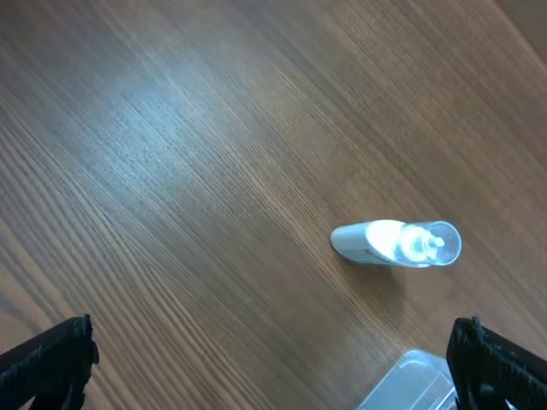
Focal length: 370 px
Operator: In terms of depth, which comes first from the camera: pixel (29, 121) or pixel (479, 167)?
Robot: Pixel (29, 121).
Operator: What's the as-the-crow-flies distance from pixel (258, 115) to the container located at (416, 382) (inches)?
Robot: ~12.4 inches.
Operator: Say how far pixel (29, 121) is from pixel (490, 74). I need it in inches.
Robot: ~19.6 inches.
